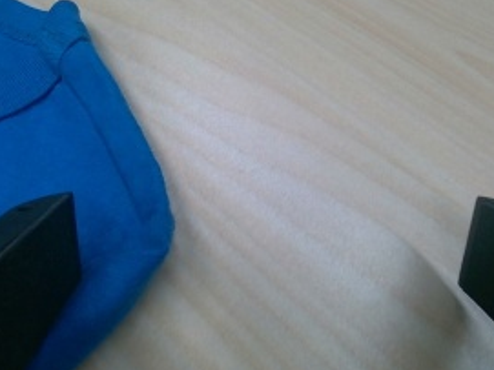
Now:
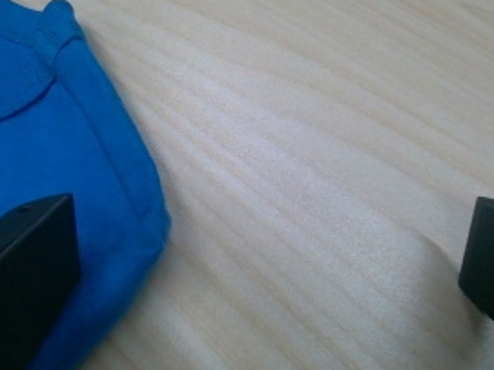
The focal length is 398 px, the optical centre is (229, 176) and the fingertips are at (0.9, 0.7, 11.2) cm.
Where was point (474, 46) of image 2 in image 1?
[470, 98]
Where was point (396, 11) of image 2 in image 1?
[391, 56]
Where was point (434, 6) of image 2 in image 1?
[429, 53]
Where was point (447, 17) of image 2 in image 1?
[442, 65]
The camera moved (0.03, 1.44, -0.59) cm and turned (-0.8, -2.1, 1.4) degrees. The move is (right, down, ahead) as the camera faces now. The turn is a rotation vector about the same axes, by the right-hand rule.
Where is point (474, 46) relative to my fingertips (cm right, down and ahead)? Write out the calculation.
In image 1: (470, 98)
Lens distortion: small
With the camera's turn undone = (470, 98) rotated by (0.8, 2.1, -1.4) degrees = (489, 84)
Shift in y = 84 - 46 = 38 px
Pixels from centre = 84 - 176 = -92 px
Depth = (focal length * move down - pixels from centre * move ahead) / shift = (398 * 1.44 - (-92) * (-0.59)) / 38 = (573.12 - 54.28) / 38 = 518.84 / 38 = 13.7 cm
Right of the camera ~ 8.6 cm
Down from the camera ~ -4.5 cm
From the fingertips = (right, down, depth) - fingertips = (8.6, -4.5, 13.7) - (0.9, 0.7, 11.2) = (7.7, -5.2, 2.5) cm
Between the fingers? no
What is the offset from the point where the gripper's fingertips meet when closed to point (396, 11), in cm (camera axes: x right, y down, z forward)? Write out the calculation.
In image 1: (391, 56)
Lens distortion: small
With the camera's turn undone = (391, 56) rotated by (0.8, 2.1, -1.4) degrees = (406, 44)
Shift in y = 44 - 11 = 33 px
Pixels from centre = 44 - 176 = -132 px
Depth = (focal length * move down - pixels from centre * move ahead) / shift = (398 * 1.44 - (-132) * (-0.59)) / 33 = (573.12 - 77.88) / 33 = 495.24 / 33 = 15.0 cm
Right of the camera = (x - centre x) * depth / focal length = (396 - 229) * 15.0 / 398 = 6.3 cm
Down from the camera = (y - centre y) * depth / focal length = (11 - 176) * 15.0 / 398 = -6.2 cm
From the fingertips = (right, down, depth) - fingertips = (6.3, -6.2, 15.0) - (0.9, 0.7, 11.2) = (5.4, -6.9, 3.8) cm
Between the fingers? no
